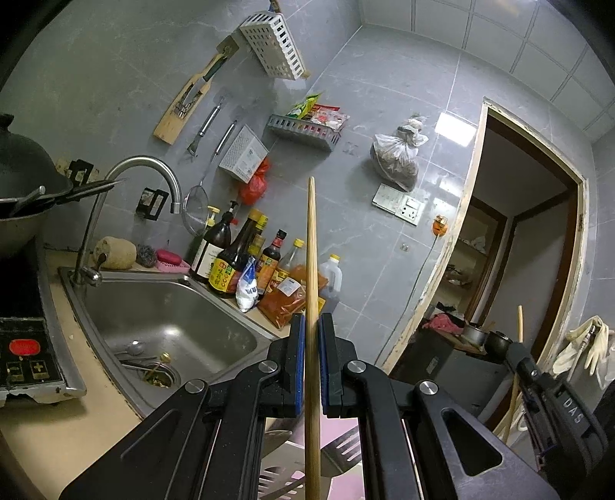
> Is point x=205, y=74 more in the foreground than point x=364, y=148?
Yes
> What distance is point x=301, y=121 from the camera at?
In this image, the depth of point x=301, y=121 is roughly 73.5 centimetres.
> Point x=301, y=121 and point x=370, y=173: distance?
Point x=301, y=121 and point x=370, y=173 sit about 30.8 centimetres from each other.
> Which of point x=370, y=173 and point x=483, y=196 is at the front, depth-wise?
The nearer to the camera, of point x=370, y=173 and point x=483, y=196, is point x=370, y=173.
> Distance of point x=205, y=74 relative to point x=256, y=173?
The estimated distance from point x=205, y=74 to point x=256, y=173 is 40.3 centimetres.
> am i right that point x=256, y=173 is further from camera than point x=135, y=313
Yes
> Q: distance between point x=364, y=148 and point x=483, y=196?
As the crow flies, point x=364, y=148 to point x=483, y=196 is 171.6 centimetres.
